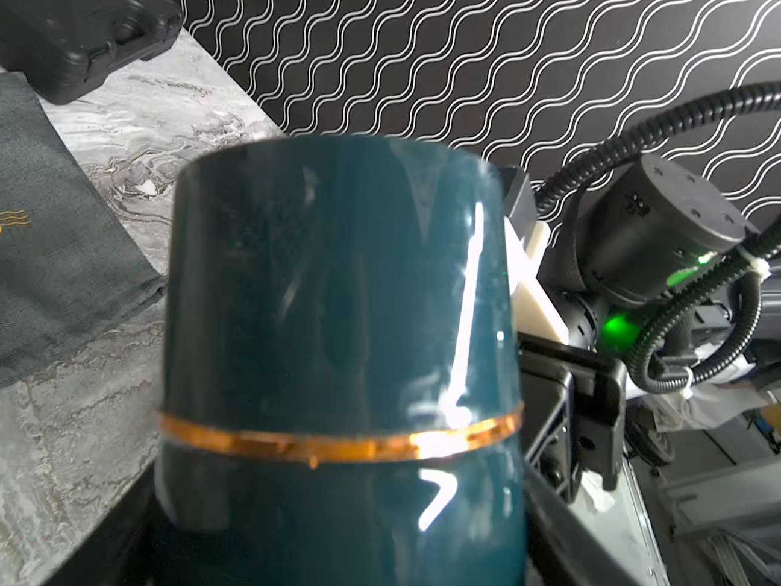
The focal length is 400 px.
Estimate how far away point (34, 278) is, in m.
0.309
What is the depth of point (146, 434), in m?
0.301
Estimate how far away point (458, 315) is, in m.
0.064
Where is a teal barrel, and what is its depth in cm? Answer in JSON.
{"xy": [338, 460], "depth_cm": 5.6}
